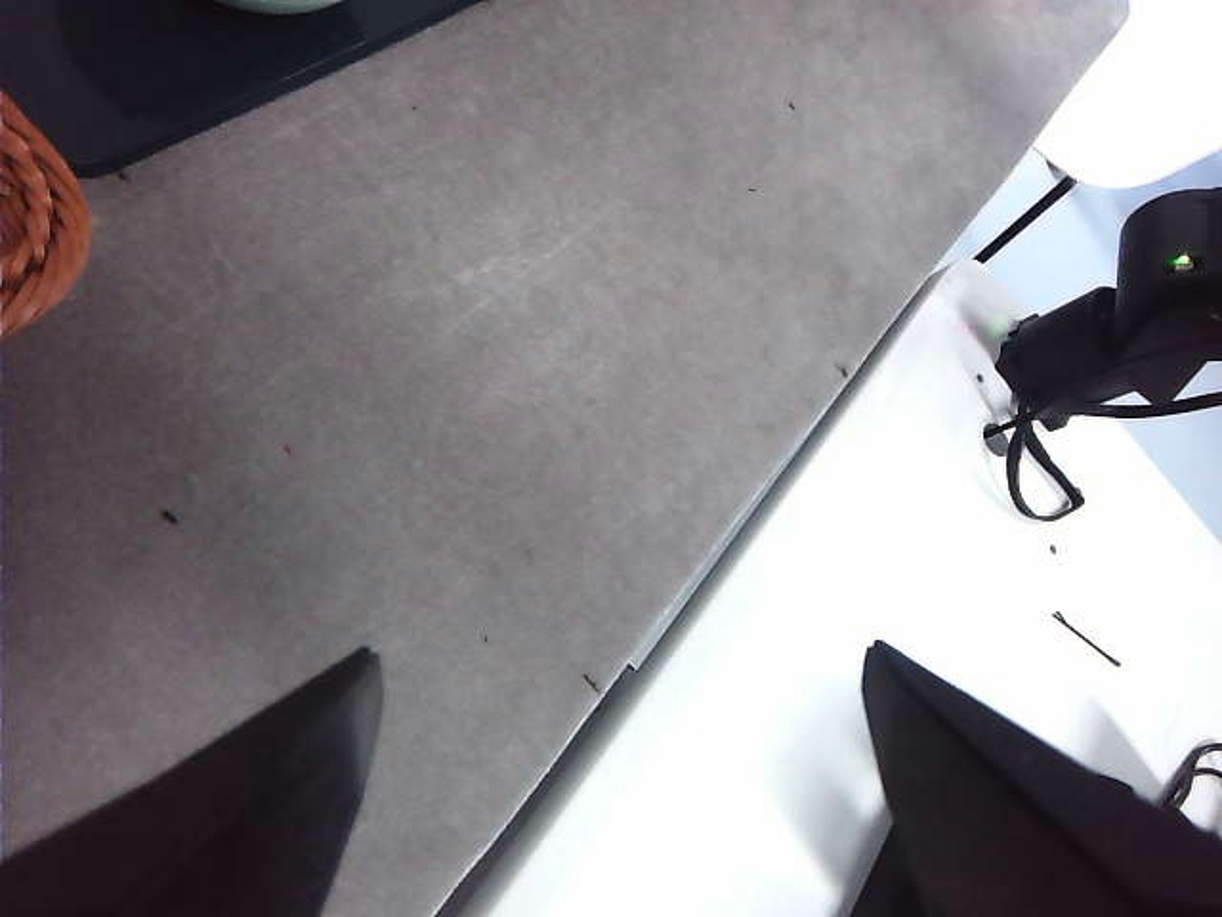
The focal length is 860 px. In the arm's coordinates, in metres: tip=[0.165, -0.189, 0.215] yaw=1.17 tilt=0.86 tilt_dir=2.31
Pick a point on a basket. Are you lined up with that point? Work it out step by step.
Basket: pixel (44, 214)
Where the gripper would land if it went straight down: (368, 762)
Offset right in the picture ≈ -0.110 m
Offset up in the picture ≈ 0.127 m
Picture right, in the arm's axes = (cos(yaw), sin(yaw)) = (cos(1.17), sin(1.17)) = (0.390, 0.921)
Picture up, in the arm's axes = (-sin(yaw), cos(yaw)) = (-0.921, 0.390)
Move = offset right × picture right + offset up × picture up = -0.110 × (0.390, 0.921) + 0.127 × (-0.921, 0.390) = (-0.160, -0.052) m
Target = tip + move = (0.165, -0.189) + (-0.160, -0.052) = (0.005, -0.241) m
Distance to move = √((-0.160)² + (-0.052)²) = 0.168 m
Lined up (within 0.02 m)? 0.168 ≥ 0.02, so no
